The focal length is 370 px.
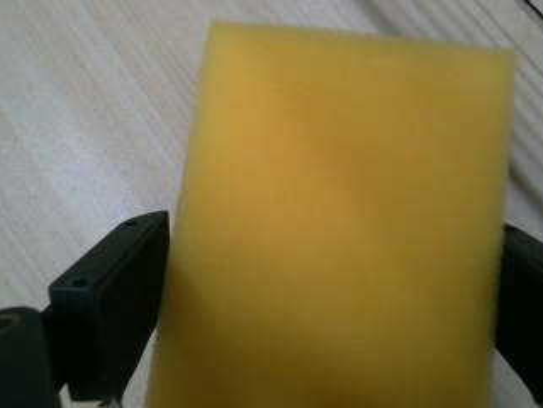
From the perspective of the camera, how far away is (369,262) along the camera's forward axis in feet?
0.23

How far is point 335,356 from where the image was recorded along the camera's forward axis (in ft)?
0.23

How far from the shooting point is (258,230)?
73 mm

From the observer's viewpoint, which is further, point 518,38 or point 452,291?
point 518,38

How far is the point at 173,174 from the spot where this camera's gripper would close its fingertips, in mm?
43

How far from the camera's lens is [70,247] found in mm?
115

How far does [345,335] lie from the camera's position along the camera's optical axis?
7.1cm

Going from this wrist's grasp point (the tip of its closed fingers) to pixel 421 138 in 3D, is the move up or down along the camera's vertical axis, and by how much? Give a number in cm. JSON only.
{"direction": "up", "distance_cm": 1.9}

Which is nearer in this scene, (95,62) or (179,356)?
(179,356)

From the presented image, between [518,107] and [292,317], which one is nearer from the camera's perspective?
[292,317]

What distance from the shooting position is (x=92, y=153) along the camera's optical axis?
0.12 metres

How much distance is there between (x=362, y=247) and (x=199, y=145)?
0.125ft

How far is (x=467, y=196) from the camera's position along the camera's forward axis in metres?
0.07

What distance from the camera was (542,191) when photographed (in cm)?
10.3

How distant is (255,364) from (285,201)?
0.03 m

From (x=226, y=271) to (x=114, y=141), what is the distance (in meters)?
0.07

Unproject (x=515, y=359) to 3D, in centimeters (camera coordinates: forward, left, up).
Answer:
(7.1, -4.8, -3.0)

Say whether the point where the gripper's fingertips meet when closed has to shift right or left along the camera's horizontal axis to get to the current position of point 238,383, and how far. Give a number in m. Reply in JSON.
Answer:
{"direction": "left", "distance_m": 0.017}

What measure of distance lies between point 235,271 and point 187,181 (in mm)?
20

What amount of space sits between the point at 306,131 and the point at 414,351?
0.05 metres

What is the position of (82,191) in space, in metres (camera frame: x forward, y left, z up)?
(0.117, 0.060, 0.004)

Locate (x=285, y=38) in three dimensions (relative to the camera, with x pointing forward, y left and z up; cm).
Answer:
(7.4, -0.3, 3.3)

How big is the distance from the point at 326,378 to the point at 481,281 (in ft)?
0.12

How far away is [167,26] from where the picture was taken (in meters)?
0.12

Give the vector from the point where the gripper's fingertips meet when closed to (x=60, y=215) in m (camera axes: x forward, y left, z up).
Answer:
(0.004, 0.077, 0.003)
